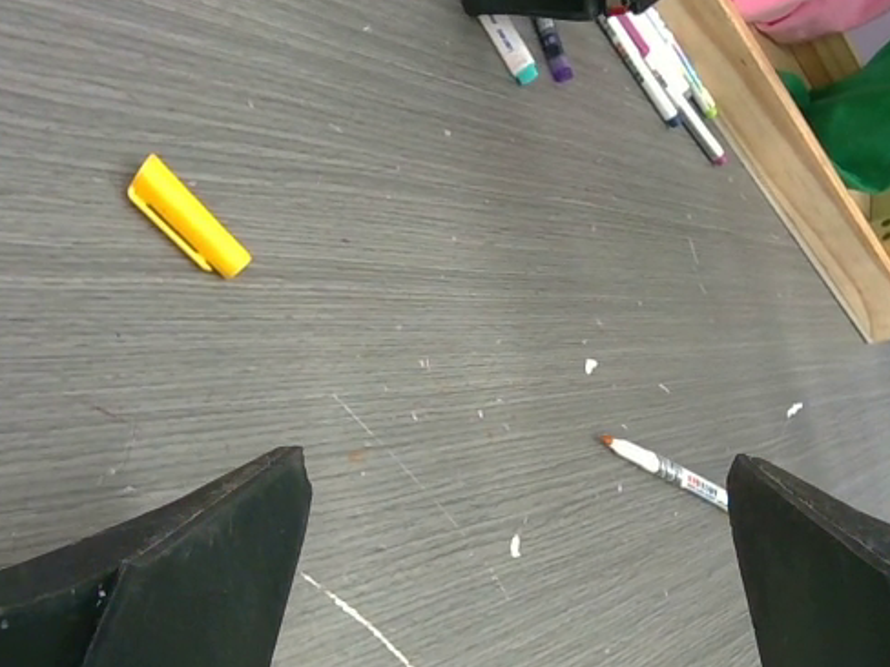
Question: Say whether the yellow pen cap at <155, 190> is less than 4 inches from the pincer tips. (yes/no)
Answer: No.

Question: Checking alignment with the purple pen at <553, 61>: does the arm go left or right?
Answer: Right.

Question: Along the tool's pointing axis, how far past the tip is the purple pen at <553, 61>? Round it.
Answer: 12 inches.

